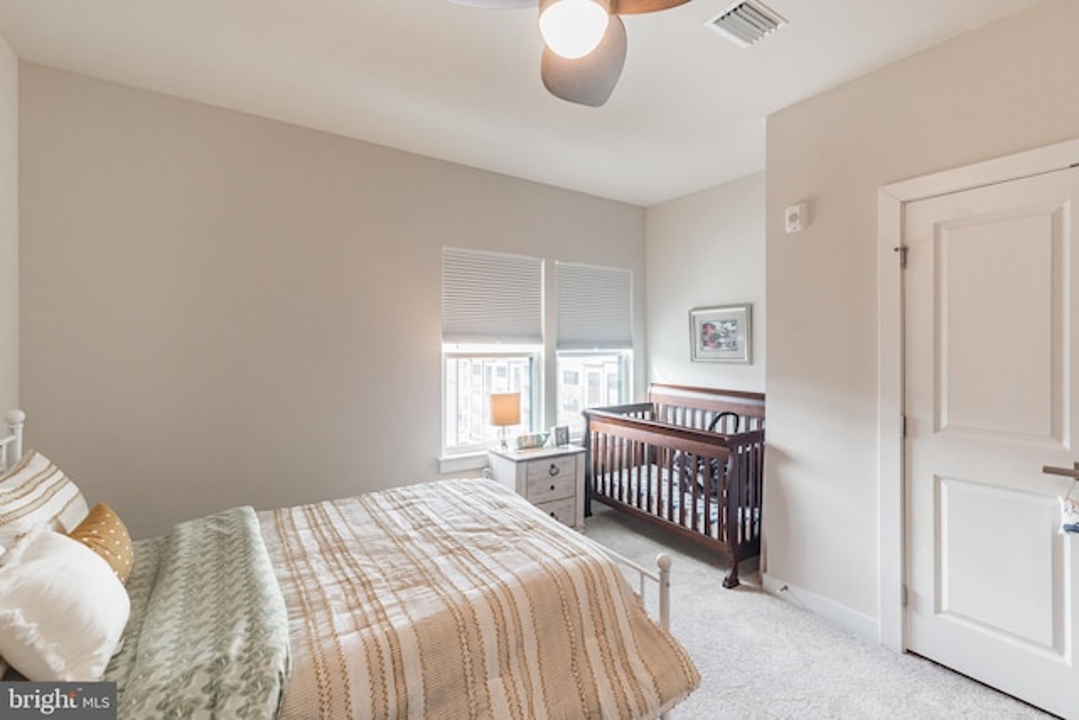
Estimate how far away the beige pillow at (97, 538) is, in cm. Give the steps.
Edges: (70, 532), (127, 582)
Real span ≈ 23.0 cm
Span in pixels = √((127 − 70)² + (582 − 532)²) = 76 px
Focal length ≈ 480 px
Distance = focal length × real span / span in pixels = 480 × 23.0 / 76 = 145.3 cm
